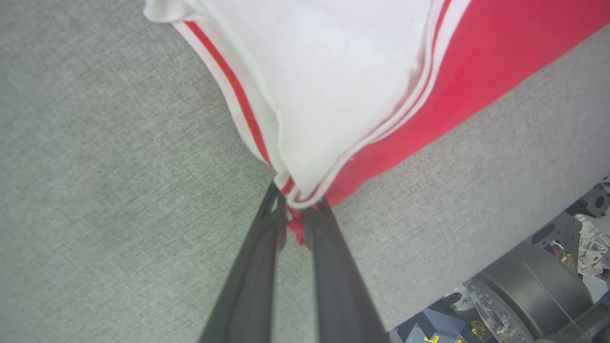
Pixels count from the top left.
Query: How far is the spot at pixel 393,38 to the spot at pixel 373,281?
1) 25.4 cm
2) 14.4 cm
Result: 2)
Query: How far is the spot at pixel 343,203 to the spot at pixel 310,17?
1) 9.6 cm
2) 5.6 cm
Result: 1)
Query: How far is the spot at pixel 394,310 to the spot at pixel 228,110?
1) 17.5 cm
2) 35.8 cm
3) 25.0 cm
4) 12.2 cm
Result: 1)
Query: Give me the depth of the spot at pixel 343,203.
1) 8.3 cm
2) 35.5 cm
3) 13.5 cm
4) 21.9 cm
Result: 3)
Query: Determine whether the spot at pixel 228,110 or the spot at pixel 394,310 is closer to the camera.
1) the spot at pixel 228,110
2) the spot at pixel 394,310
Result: 1)
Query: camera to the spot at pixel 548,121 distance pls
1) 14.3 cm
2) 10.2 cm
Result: 1)
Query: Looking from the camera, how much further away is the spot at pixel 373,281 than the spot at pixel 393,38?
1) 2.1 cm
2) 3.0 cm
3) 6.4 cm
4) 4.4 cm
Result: 4)
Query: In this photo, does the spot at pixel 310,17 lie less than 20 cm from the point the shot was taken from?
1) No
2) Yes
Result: 2)
